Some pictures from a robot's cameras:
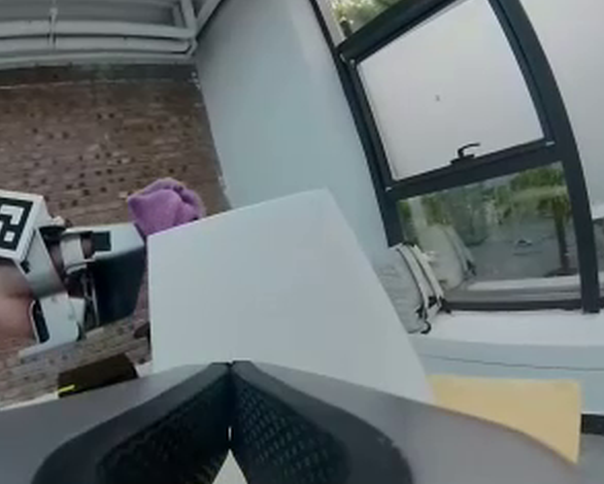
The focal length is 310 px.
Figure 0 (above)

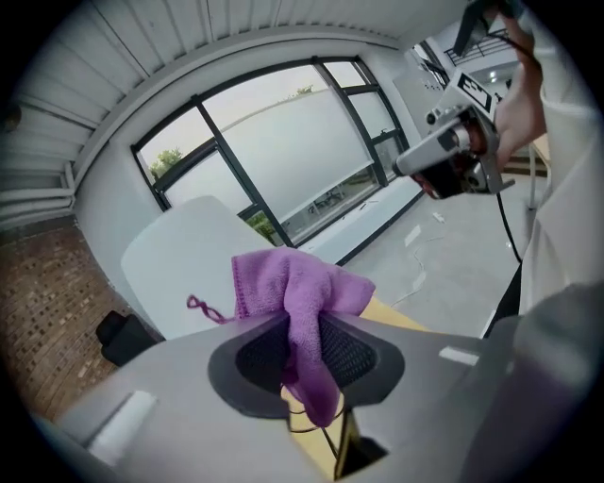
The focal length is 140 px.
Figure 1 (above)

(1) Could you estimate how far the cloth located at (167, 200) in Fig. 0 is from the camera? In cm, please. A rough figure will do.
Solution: ~28 centimetres
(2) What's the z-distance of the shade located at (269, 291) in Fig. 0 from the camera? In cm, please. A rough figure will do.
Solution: ~18 centimetres
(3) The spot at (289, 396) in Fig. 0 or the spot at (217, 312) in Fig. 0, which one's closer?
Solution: The spot at (289, 396) in Fig. 0
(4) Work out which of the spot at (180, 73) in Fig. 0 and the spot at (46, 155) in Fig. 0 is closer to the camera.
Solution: The spot at (46, 155) in Fig. 0
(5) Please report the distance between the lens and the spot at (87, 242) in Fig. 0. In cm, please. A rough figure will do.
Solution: ~24 centimetres
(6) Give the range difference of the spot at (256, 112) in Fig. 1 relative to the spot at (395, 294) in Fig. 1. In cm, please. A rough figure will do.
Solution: ~26 centimetres
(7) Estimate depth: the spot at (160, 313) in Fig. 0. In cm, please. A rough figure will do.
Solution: ~20 centimetres
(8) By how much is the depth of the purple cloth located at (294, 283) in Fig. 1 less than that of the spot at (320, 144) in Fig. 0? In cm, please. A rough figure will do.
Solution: 150 centimetres
